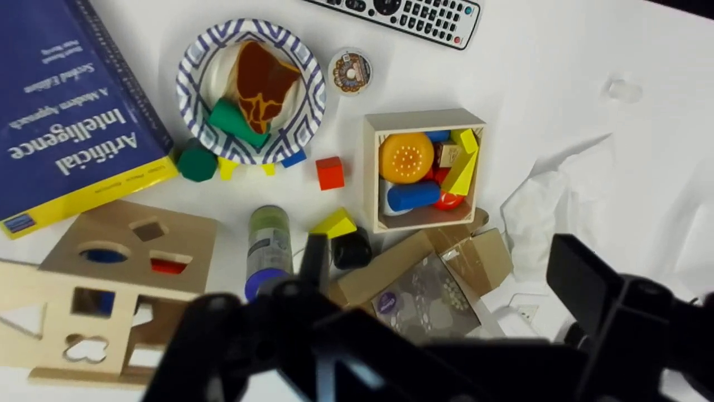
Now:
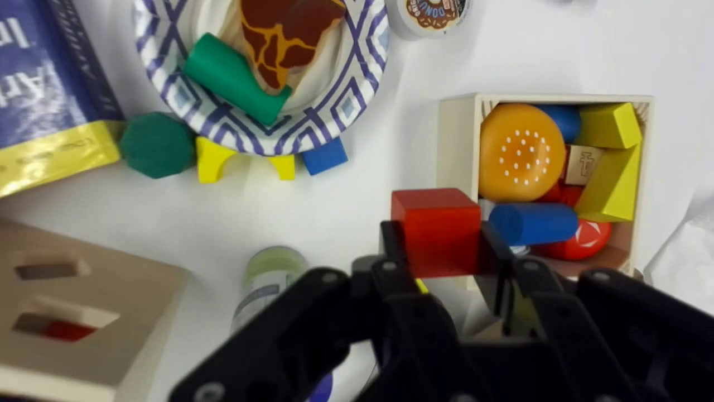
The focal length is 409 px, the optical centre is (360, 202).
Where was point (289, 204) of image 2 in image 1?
[273, 181]
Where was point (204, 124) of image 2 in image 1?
[222, 151]
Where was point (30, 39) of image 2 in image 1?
[126, 119]
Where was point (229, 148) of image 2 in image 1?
[236, 162]
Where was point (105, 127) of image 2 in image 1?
[169, 158]
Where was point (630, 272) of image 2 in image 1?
[471, 218]
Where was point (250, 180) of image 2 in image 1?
[249, 173]
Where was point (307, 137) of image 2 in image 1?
[280, 154]
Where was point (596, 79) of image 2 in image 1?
[468, 96]
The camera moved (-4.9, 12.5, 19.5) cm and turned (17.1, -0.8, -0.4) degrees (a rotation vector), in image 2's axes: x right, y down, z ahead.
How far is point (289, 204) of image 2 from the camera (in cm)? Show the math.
Same point in image 1: (273, 181)
Lens distortion: small
Without the rotation = (273, 181) rotated by (-17.1, 0.8, 0.4) degrees = (276, 304)
Parallax in y = 304 - 204 = 100 px
Pixels from centre = 304 - 202 = 102 px
Depth = (focal length * move down - pixels from centre * move ahead) / parallax = (409 * 12.5 - 102 * 19.5) / 100 = (5112.5 - 1989) / 100 = 3123.5 / 100 = 31.2 cm
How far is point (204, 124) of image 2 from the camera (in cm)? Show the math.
Same point in image 1: (222, 151)
Lens distortion: small
Without the rotation = (222, 151) rotated by (-17.1, 0.8, 0.4) degrees = (227, 273)
Parallax in y = 273 - 124 = 149 px
Pixels from centre = 273 - 202 = 71 px
Depth = (focal length * move down - pixels from centre * move ahead) / parallax = (409 * 12.5 - 71 * 19.5) / 149 = (5112.5 - 1384.5) / 149 = 3728 / 149 = 25.0 cm
